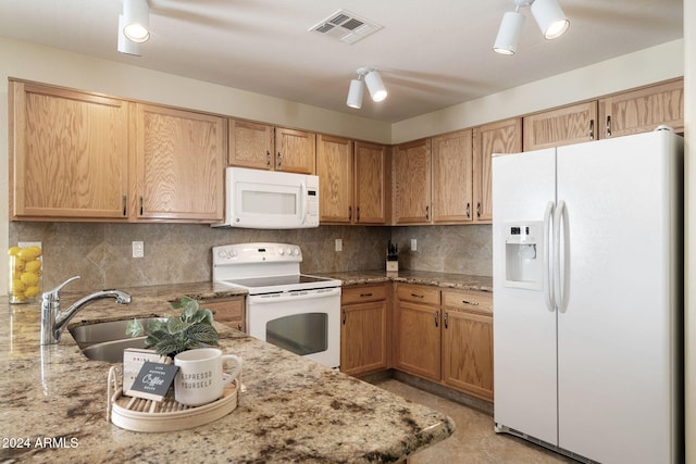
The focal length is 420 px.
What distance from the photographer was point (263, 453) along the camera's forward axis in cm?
70

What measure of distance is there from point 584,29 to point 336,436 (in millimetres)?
2567

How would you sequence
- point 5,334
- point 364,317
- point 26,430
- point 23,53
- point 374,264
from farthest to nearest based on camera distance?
point 374,264 > point 364,317 > point 23,53 > point 5,334 > point 26,430

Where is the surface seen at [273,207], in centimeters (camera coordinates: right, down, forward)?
(-58, -19, 322)

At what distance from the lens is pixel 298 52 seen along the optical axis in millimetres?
2658

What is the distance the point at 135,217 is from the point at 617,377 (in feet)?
9.44

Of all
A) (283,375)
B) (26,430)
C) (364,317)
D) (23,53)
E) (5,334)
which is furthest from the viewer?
(364,317)

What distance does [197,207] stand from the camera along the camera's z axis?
2.92 metres

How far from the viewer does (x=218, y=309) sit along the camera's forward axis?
267 centimetres

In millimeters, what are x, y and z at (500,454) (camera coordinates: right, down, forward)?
(874, 1275, 2379)

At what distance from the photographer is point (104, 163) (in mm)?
2564

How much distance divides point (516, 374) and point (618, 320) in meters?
0.68

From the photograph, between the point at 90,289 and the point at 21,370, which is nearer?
the point at 21,370

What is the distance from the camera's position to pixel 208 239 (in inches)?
128

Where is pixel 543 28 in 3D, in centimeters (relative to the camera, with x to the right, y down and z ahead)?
(88, -92, 188)

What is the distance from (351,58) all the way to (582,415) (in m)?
2.48

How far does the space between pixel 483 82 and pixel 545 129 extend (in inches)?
23.5

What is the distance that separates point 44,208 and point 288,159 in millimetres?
1656

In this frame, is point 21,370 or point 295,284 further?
point 295,284

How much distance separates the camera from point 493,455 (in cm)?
237

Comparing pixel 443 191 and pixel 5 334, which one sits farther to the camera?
pixel 443 191

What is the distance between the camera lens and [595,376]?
2.12m

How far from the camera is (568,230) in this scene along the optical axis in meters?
2.24
